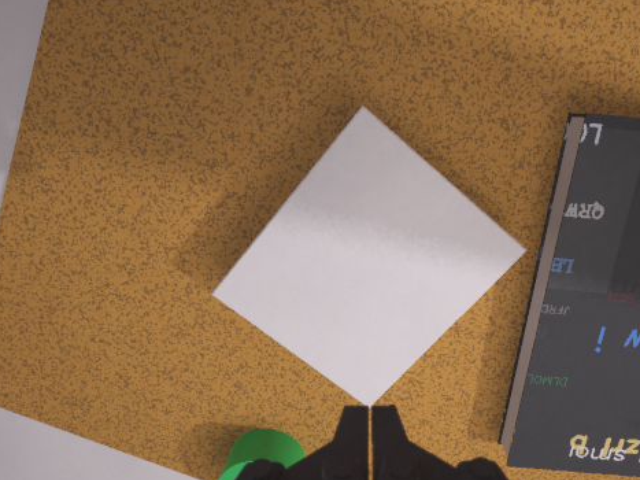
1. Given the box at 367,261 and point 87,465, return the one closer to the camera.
the box at 367,261
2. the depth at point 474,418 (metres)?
around 0.249 metres
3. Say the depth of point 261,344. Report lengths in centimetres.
around 24.9 centimetres
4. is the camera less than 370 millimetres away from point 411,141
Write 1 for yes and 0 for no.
1
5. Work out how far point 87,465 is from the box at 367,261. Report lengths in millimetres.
around 232 millimetres
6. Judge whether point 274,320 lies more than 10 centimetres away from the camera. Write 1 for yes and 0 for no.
1
